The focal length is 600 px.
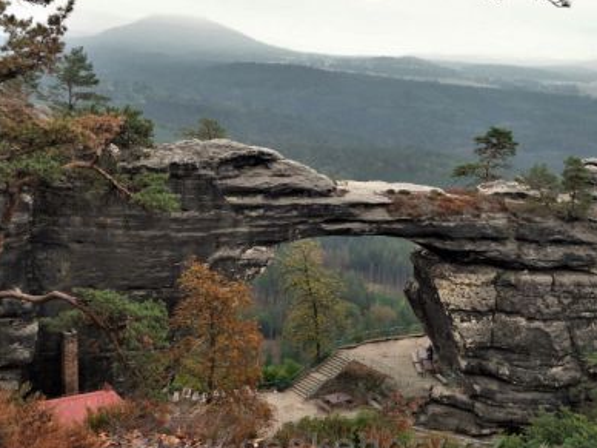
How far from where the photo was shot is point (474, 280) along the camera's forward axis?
34919 millimetres

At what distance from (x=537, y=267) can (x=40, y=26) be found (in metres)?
29.4

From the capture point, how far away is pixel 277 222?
3323 centimetres

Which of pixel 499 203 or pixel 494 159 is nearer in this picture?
pixel 499 203

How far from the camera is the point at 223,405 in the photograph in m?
13.7

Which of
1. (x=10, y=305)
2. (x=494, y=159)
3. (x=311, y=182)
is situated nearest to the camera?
(x=10, y=305)

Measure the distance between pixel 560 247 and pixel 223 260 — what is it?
19.5 metres

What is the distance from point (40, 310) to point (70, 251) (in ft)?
11.1

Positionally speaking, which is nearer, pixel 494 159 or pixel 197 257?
pixel 197 257

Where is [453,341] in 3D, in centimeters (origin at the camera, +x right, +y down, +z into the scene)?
(933, 707, 3566)

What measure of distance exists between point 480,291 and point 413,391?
756 centimetres

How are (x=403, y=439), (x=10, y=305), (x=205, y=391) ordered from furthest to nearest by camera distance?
1. (x=10, y=305)
2. (x=205, y=391)
3. (x=403, y=439)

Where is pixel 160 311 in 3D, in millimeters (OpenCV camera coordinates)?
(-4086, 2629, 17932)

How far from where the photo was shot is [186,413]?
1217 cm

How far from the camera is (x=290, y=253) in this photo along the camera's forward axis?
46402 mm

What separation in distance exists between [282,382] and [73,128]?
28.9m

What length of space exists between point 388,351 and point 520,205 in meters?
14.0

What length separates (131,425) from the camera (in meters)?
11.4

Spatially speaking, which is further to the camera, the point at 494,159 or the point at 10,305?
the point at 494,159

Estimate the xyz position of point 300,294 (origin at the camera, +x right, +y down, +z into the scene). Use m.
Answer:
(0.19, 5.35, 44.97)

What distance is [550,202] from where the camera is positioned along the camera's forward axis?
3530 cm

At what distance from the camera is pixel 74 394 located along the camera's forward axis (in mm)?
27763

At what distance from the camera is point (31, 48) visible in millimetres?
14078
